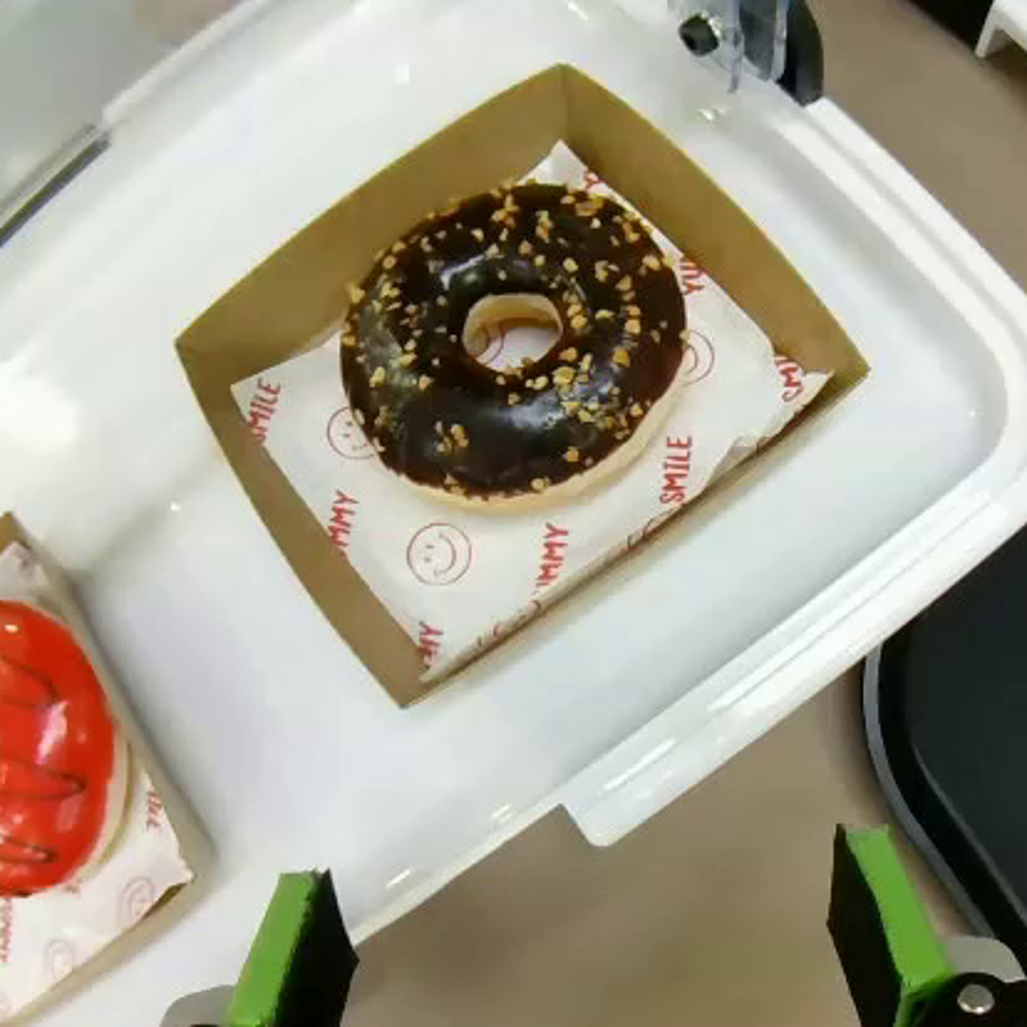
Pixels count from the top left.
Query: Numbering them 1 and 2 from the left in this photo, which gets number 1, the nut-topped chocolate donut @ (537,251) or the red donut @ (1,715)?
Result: The red donut
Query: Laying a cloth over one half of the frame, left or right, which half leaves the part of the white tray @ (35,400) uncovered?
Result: Right
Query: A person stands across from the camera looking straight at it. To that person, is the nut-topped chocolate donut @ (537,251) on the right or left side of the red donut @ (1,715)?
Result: Left
